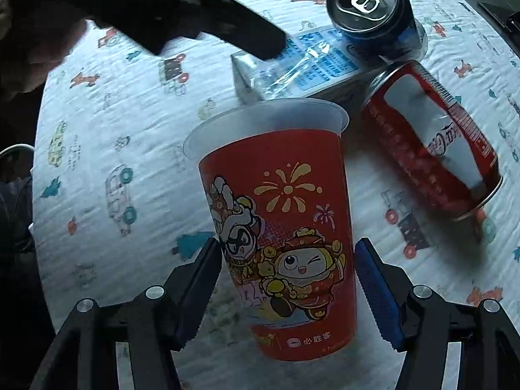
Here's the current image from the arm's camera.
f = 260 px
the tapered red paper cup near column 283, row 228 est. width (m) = 0.06
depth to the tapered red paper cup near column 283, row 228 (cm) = 10
